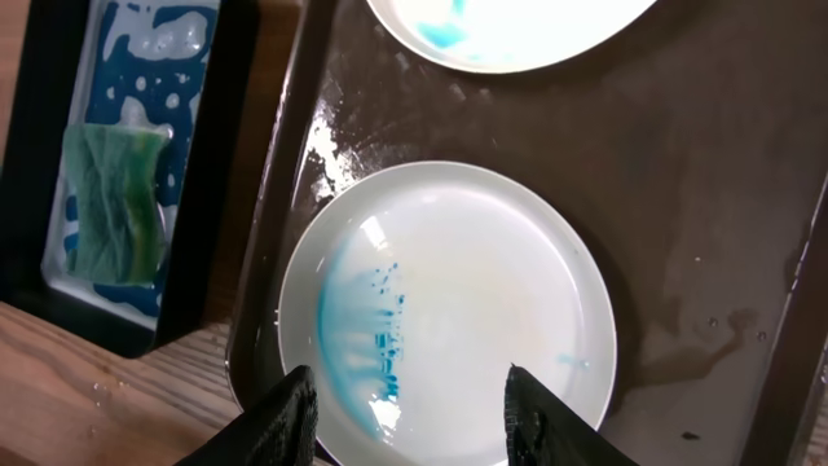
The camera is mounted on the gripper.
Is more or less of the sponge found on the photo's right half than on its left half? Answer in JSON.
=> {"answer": "less"}
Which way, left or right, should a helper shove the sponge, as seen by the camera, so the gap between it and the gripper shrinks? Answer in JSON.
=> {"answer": "right"}
